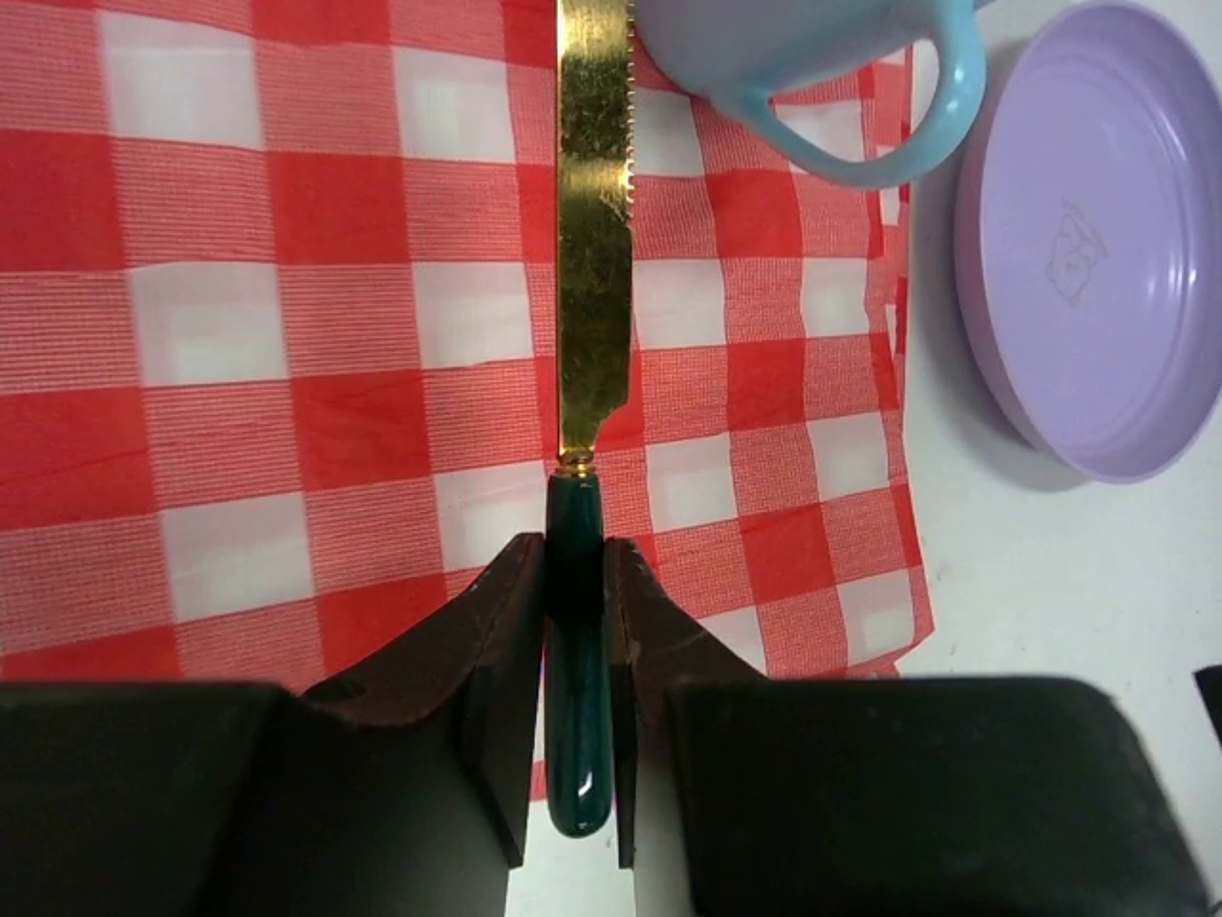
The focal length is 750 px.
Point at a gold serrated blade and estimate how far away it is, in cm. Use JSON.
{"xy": [596, 48], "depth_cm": 12.1}
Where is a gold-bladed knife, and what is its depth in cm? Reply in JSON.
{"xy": [608, 209], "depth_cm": 12.7}
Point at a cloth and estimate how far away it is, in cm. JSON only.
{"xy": [277, 281], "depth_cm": 17.9}
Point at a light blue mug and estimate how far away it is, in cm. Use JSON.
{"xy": [732, 52], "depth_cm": 20.1}
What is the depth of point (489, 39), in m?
0.201
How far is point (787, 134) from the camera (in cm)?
20.1
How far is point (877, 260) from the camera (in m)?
0.265
